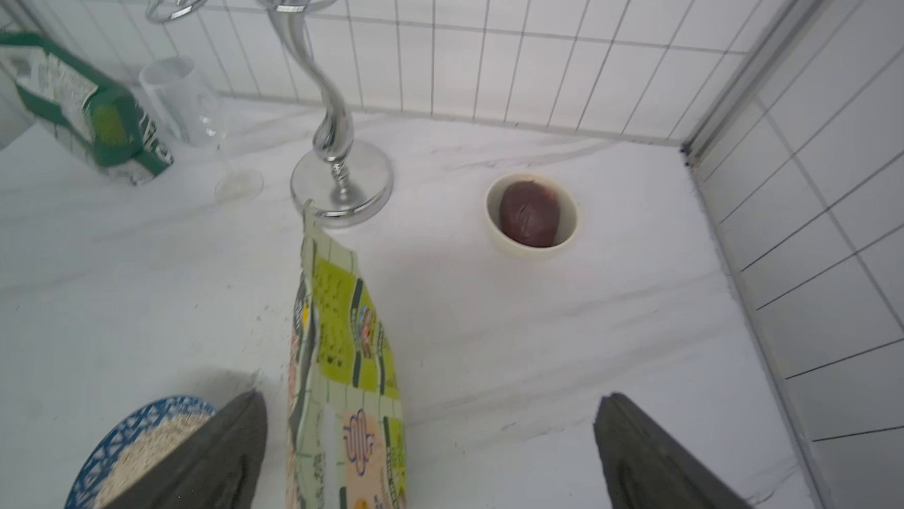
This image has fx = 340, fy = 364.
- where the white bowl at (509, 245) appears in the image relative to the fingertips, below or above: above
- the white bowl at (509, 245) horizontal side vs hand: right
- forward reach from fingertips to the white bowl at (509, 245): 0.28 m
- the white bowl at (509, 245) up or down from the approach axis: down
